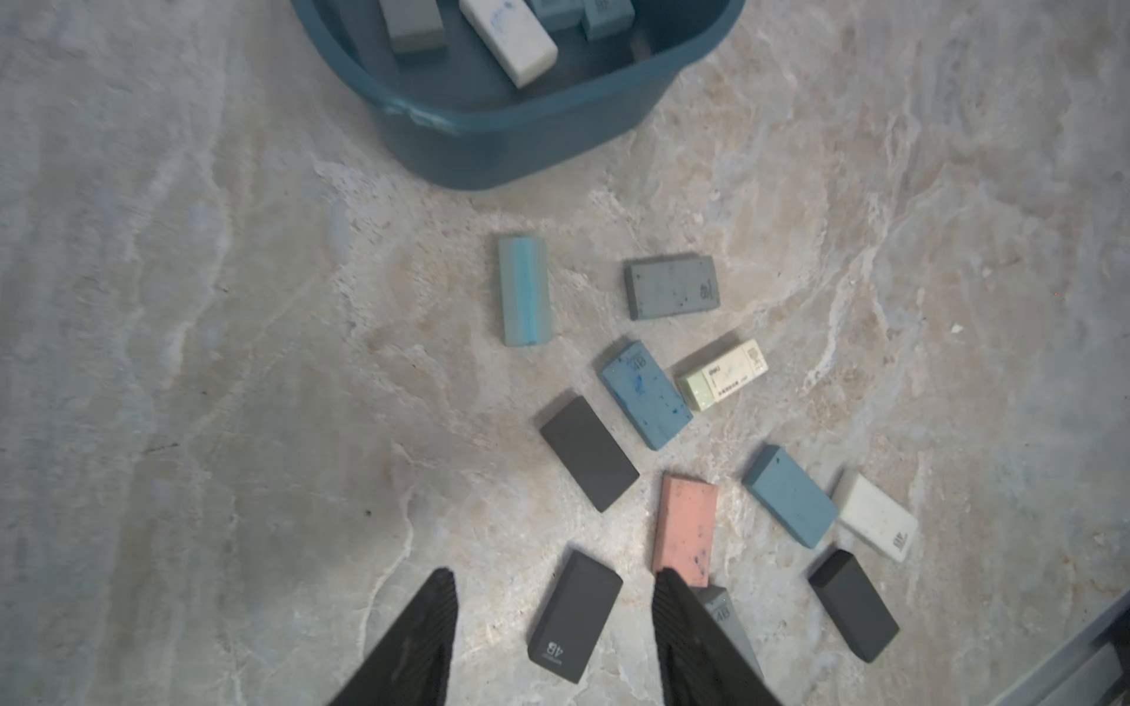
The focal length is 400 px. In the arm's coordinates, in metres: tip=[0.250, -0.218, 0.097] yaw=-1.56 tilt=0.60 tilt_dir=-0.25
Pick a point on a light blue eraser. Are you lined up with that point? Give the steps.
Light blue eraser: pixel (637, 383)
Where the gripper would land if lowered straight down: (524, 498)
Error right in the image ≈ 0.052 m
Error up in the image ≈ 0.048 m
Image right, in the arm's axes = (cos(yaw), sin(yaw)) = (cos(-1.56), sin(-1.56)) = (0.011, -1.000)
Image up, in the arm's axes = (-sin(yaw), cos(yaw)) = (1.000, 0.011)
Move = error right · image right + error up · image up = 0.052 · (0.011, -1.000) + 0.048 · (1.000, 0.011) = (0.049, -0.051) m
New position = tip + move = (0.250, -0.218) + (0.049, -0.051) = (0.299, -0.269) m
Distance to move = √(0.049² + (-0.051)²) = 0.071 m
Lined up (within 0.02 m)? 0.071 ≥ 0.02, so no
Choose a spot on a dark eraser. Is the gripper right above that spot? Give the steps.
Dark eraser: pixel (567, 633)
Where the gripper would land if lowered straight down: (524, 498)
Error right in the image ≈ 0.017 m
Error up in the image ≈ -0.053 m
Image right, in the arm's axes = (cos(yaw), sin(yaw)) = (cos(-1.56), sin(-1.56)) = (0.011, -1.000)
Image up, in the arm's axes = (-sin(yaw), cos(yaw)) = (1.000, 0.011)
Move = error right · image right + error up · image up = 0.017 · (0.011, -1.000) + (-0.053) · (1.000, 0.011) = (-0.053, -0.018) m
New position = tip + move = (0.250, -0.218) + (-0.053, -0.018) = (0.197, -0.236) m
Distance to move = √((-0.053)² + (-0.018)²) = 0.056 m
Lined up (within 0.02 m)? 0.056 ≥ 0.02, so no
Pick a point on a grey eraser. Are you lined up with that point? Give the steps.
Grey eraser: pixel (414, 23)
Where the gripper would land if lowered straight down: (524, 498)
Error right in the image ≈ -0.051 m
Error up in the image ≈ 0.197 m
Image right, in the arm's axes = (cos(yaw), sin(yaw)) = (cos(-1.56), sin(-1.56)) = (0.011, -1.000)
Image up, in the arm's axes = (-sin(yaw), cos(yaw)) = (1.000, 0.011)
Move = error right · image right + error up · image up = -0.051 · (0.011, -1.000) + 0.197 · (1.000, 0.011) = (0.196, 0.053) m
New position = tip + move = (0.250, -0.218) + (0.196, 0.053) = (0.446, -0.165) m
Distance to move = √(0.196² + 0.053²) = 0.203 m
Lined up (within 0.02 m)? 0.203 ≥ 0.02, so no
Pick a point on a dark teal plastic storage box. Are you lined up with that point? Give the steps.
Dark teal plastic storage box: pixel (468, 130)
Where the gripper would land if lowered straight down: (524, 498)
Error right in the image ≈ -0.024 m
Error up in the image ≈ 0.118 m
Image right, in the arm's axes = (cos(yaw), sin(yaw)) = (cos(-1.56), sin(-1.56)) = (0.011, -1.000)
Image up, in the arm's axes = (-sin(yaw), cos(yaw)) = (1.000, 0.011)
Move = error right · image right + error up · image up = -0.024 · (0.011, -1.000) + 0.118 · (1.000, 0.011) = (0.118, 0.025) m
New position = tip + move = (0.250, -0.218) + (0.118, 0.025) = (0.368, -0.193) m
Distance to move = √(0.118² + 0.025²) = 0.121 m
Lined up (within 0.02 m)? 0.121 ≥ 0.02, so no
